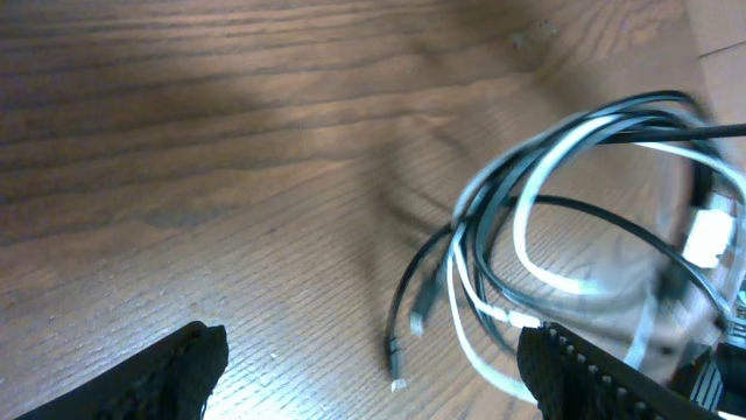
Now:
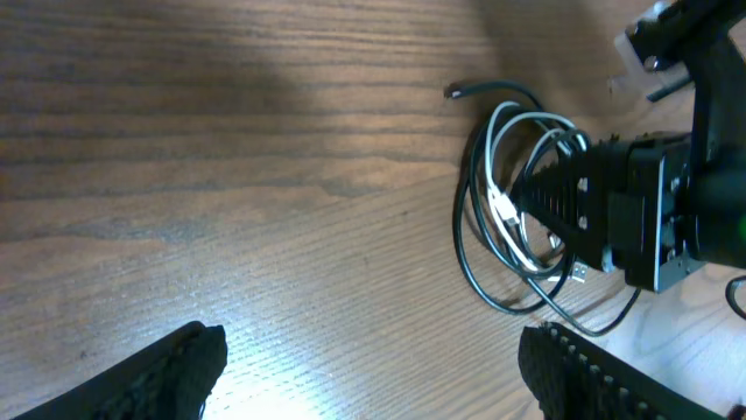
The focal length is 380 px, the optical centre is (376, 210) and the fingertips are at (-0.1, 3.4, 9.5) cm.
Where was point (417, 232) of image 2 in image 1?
[292, 250]
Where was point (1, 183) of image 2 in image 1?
out of view
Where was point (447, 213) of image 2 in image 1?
[333, 218]
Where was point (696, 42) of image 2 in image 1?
out of view
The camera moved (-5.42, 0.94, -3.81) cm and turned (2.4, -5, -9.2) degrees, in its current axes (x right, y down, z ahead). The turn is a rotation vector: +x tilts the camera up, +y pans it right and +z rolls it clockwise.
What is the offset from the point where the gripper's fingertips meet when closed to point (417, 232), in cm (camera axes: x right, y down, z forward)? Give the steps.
In image 1: (292, 250)
Lens distortion: small
Corrected for the turn = (292, 250) rotated by (-2.4, 5, 9.2) degrees = (319, 254)
Shift in x = 319 - 417 = -98 px
Pixels from centre = 319 - 376 = -57 px
Depth = (focal length * move right - pixels from centre * move ahead) / shift = (380 * (-5.42) - (-57) * (-3.81)) / (-98) = (-2059.6 - 217.17) / (-98) = -2276.77 / (-98) = 23.2 cm
Right of the camera = (x - centre x) * depth / focal length = (417 - 376) * 23.2 / 380 = 2.5 cm
Down from the camera = (y - centre y) * depth / focal length = (232 - 210) * 23.2 / 380 = 1.3 cm
Offset = (right, down, depth) - fingertips = (2.5, 1.3, 23.2) - (-0.1, 3.4, 9.5) = (2.6, -2.1, 13.7) cm
Is that point where the fingertips would close? no
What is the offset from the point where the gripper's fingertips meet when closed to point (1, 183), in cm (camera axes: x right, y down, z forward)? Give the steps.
In image 1: out of view, so can't triangulate
Depth ~ 13.8 cm
Right of the camera ~ -13.8 cm
Down from the camera ~ -1.0 cm
Offset = (right, down, depth) - fingertips = (-13.8, -1.0, 13.8) - (-0.1, 3.4, 9.5) = (-13.7, -4.4, 4.3) cm
Is that point where the fingertips would close? no
